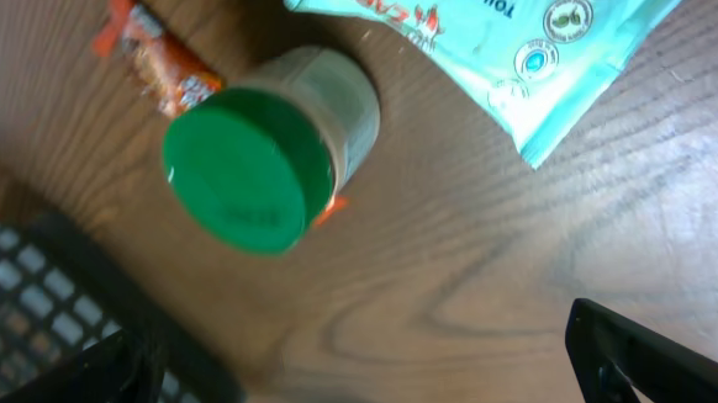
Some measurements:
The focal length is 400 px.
By my estimate, the point at <322, 317> is 32.7cm from the camera.
From the point at <32, 349> to the candy bar at <163, 64> it is 28.6cm.
The scene depth at the green-lidded jar at <274, 163> is 14.3cm.
The candy bar at <163, 64> has a depth from the camera of 22.9cm.
The point at <300, 0> is at a depth of 16.2cm.
Comparing the point at <32, 349> and the teal wipes packet at <507, 40>, the more distant object is the point at <32, 349>.
The scene depth at the point at <531, 226> is 20.7cm.
The camera is separated from the point at <278, 12> by 19.7cm.
